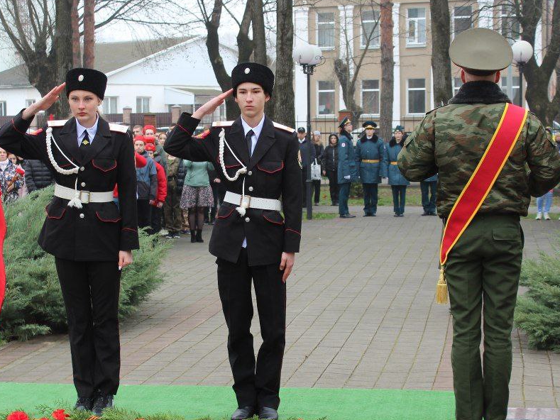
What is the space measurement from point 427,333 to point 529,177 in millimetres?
3630

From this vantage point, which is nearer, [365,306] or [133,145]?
[133,145]

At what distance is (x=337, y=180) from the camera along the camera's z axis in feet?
76.4

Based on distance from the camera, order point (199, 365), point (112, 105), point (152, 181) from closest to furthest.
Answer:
point (199, 365), point (152, 181), point (112, 105)

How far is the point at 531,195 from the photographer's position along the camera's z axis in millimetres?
5383

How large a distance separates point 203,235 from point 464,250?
1412cm

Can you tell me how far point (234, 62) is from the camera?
6576cm

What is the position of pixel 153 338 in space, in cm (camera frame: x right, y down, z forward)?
(-109, 111, 882)

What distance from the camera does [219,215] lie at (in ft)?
18.6

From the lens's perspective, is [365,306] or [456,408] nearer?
[456,408]

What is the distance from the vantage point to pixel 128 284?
953 centimetres

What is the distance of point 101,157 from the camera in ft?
19.0

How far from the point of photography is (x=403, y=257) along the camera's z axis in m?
14.4

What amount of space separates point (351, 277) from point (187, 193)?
5077 millimetres

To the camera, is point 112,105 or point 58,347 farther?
point 112,105

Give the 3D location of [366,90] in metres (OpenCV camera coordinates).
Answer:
(4.86, -6.71, 58.08)

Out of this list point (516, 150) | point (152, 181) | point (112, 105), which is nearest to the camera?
point (516, 150)

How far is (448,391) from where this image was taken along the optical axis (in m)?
6.60

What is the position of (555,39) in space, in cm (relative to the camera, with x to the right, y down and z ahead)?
(828, -512, 3131)

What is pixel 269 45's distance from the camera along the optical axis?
1748 inches

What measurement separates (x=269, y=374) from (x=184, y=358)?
2.34m

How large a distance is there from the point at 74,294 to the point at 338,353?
2.73 m

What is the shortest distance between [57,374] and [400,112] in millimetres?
48381
